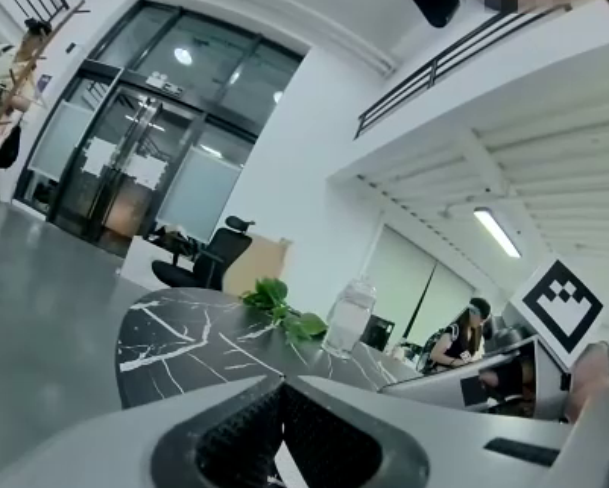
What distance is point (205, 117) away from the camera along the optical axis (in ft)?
10.69

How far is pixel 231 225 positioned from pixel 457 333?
2.30m

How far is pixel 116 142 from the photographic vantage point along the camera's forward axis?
108.86 inches

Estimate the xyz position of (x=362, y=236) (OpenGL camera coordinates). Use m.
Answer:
(0.945, 0.130, -3.744)

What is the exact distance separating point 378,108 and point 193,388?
400.4 centimetres

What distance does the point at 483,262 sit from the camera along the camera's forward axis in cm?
435.7

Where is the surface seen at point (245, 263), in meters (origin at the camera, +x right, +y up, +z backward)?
(-0.808, -0.266, -3.048)

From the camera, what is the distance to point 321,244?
11.504ft

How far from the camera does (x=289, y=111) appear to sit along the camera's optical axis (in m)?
3.37

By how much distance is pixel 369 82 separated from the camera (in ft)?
12.40

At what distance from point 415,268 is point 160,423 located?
4773mm

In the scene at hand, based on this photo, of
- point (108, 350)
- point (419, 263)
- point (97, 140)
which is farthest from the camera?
point (419, 263)

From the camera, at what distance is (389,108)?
293.8cm

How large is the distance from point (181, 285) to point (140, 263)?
3.387 feet

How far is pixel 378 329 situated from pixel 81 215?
197.24 inches

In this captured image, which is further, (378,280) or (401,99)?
(378,280)

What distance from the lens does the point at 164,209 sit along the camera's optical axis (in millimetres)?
3090

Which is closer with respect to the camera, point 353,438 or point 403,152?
point 353,438

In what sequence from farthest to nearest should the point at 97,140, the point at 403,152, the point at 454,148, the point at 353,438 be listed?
1. the point at 97,140
2. the point at 403,152
3. the point at 454,148
4. the point at 353,438

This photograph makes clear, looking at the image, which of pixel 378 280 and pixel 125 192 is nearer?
pixel 125 192

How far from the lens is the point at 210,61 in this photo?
10.524 ft

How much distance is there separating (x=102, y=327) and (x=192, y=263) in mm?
1261

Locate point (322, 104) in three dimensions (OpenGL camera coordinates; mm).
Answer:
(329, 2295, -3513)
